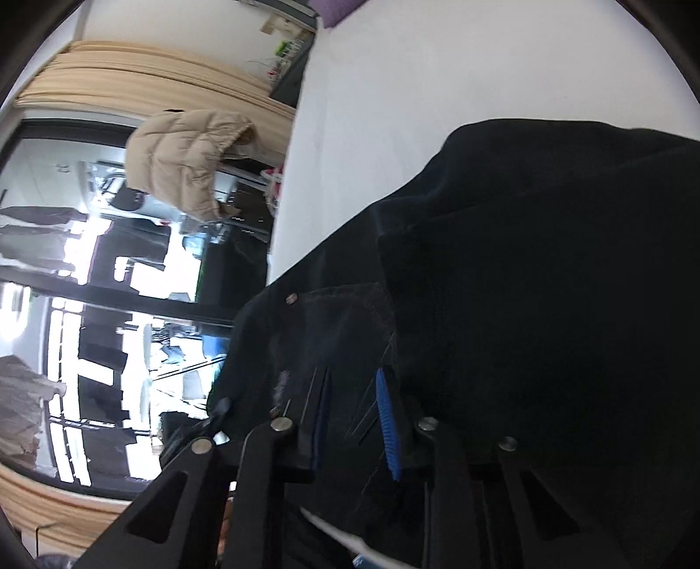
Estimate the distance from the camera to the pants located at (547, 285).

9.7 centimeters

Estimate the distance from the camera to the beige puffer jacket located at (188, 162).

97.4 centimeters

Estimate the distance from the camera to the spot at (244, 297).

158.1 centimeters

Estimate the distance from the camera to the spot at (368, 164).

27.6 centimeters

Estimate the distance from the camera to the spot at (552, 353).

9.2 centimeters

